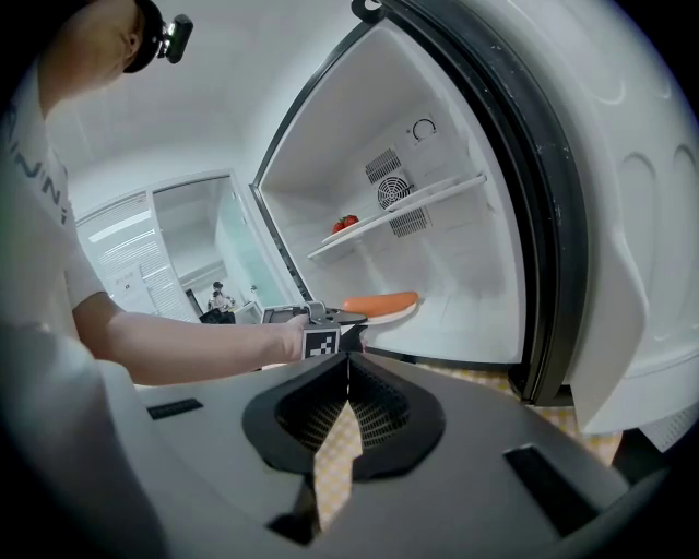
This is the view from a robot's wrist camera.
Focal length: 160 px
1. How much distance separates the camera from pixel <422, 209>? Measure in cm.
It's 31.2 centimeters away.
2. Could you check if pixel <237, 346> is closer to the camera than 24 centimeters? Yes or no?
yes
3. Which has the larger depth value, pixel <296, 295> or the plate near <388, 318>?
Pixel <296, 295>, it's more distant.
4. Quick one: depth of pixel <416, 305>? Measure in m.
The camera is 0.347 meters from pixel <416, 305>.
